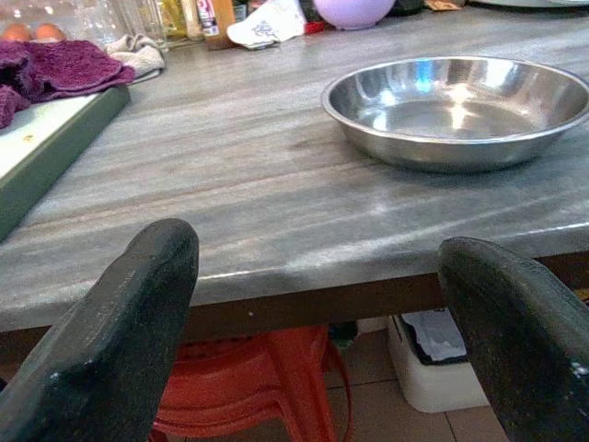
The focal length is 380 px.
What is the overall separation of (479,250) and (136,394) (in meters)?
0.08

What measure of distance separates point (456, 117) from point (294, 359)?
335mm

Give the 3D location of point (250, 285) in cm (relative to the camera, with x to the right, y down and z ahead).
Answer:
(-2.2, 3.1, 17.5)

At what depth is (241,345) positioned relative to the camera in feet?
1.45

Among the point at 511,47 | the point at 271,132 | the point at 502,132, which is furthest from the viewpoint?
the point at 511,47

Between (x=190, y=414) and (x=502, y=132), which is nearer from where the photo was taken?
(x=502, y=132)

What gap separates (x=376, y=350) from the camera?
932mm

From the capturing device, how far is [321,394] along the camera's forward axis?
515 millimetres

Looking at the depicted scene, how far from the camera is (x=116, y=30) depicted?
0.61m

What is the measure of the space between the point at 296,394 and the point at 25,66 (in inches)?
18.31

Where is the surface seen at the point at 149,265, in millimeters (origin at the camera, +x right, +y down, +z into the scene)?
(-29, 9, 73)

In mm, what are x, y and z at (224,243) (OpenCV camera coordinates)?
(-37, 12, 187)

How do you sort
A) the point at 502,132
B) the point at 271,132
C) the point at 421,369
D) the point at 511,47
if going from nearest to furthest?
1. the point at 502,132
2. the point at 271,132
3. the point at 511,47
4. the point at 421,369

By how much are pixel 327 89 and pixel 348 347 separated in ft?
2.66

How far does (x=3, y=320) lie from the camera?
0.572ft

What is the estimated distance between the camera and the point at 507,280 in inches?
2.86

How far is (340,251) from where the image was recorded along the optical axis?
0.17 metres

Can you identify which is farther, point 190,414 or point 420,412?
point 420,412

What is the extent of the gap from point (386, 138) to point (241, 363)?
33.6 centimetres

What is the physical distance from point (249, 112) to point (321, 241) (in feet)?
0.63

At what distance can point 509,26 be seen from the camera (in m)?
0.49

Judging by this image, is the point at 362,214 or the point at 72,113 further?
the point at 72,113

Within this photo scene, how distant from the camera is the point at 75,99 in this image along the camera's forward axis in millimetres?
358
